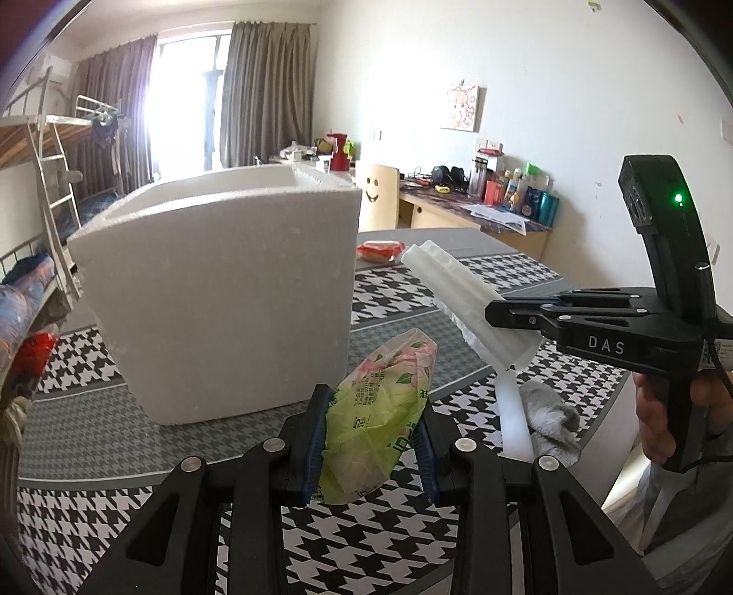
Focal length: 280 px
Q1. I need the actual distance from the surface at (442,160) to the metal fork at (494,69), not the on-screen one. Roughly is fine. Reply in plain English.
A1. I don't see a metal fork.

Q2. Camera distance of the crinkled green tissue pack? Roughly is fine. Reply in plain English.
A2. Looks like 10 cm.

Q3. Find a foam box and give the pixel.
A3. (219,293)

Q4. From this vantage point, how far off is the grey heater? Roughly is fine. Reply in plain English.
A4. No grey heater in view, so I can't say.

